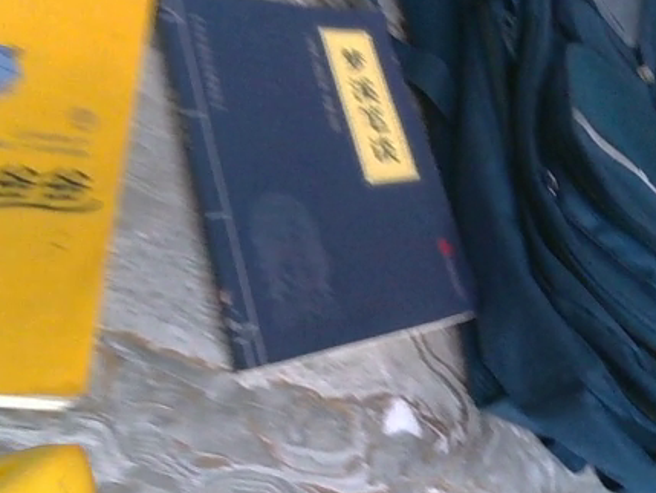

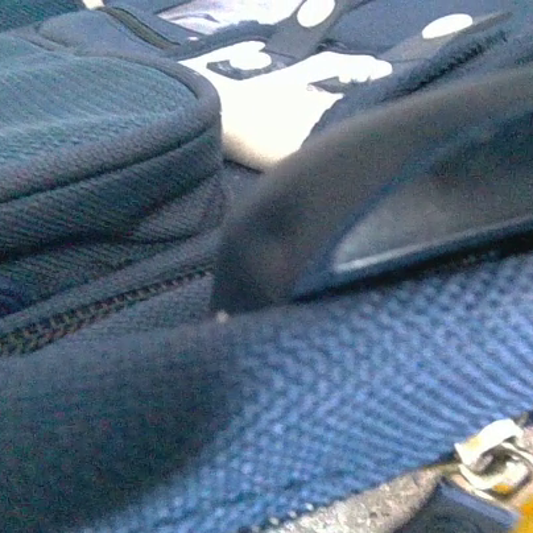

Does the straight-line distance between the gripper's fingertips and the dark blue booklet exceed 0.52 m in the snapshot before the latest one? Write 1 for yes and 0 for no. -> 0
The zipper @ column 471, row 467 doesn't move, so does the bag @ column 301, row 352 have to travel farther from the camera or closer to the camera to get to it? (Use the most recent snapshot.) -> Farther.
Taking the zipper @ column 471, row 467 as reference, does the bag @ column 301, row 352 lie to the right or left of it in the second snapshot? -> Left.
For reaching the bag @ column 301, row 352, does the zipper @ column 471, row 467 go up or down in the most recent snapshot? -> Up.
